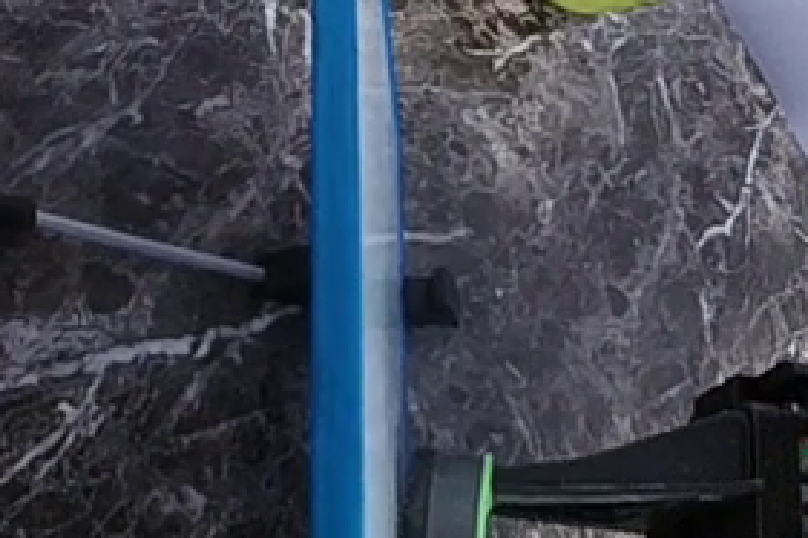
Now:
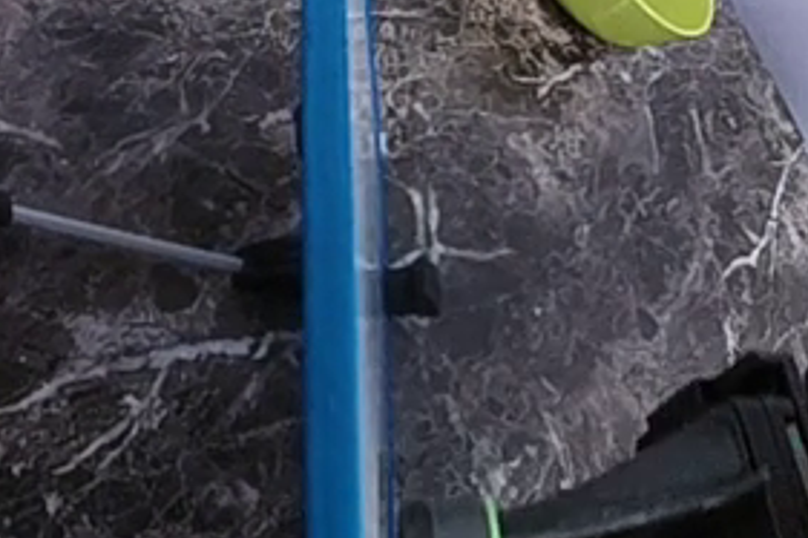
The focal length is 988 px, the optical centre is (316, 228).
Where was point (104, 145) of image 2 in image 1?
[30, 142]
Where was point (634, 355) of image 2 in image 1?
[604, 333]
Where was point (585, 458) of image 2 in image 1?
[555, 444]
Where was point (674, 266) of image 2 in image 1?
[644, 238]
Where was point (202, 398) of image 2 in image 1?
[141, 402]
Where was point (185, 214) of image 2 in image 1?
[117, 209]
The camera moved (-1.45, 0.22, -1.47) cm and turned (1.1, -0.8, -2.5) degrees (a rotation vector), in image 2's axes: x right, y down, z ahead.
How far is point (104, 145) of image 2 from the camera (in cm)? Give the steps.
Same point in image 1: (30, 142)
Lens distortion: too large to triangulate
Estimated depth ≈ 30.6 cm
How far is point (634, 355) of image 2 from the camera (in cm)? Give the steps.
Same point in image 1: (604, 333)
Lens distortion: too large to triangulate
Estimated depth ≈ 43.5 cm
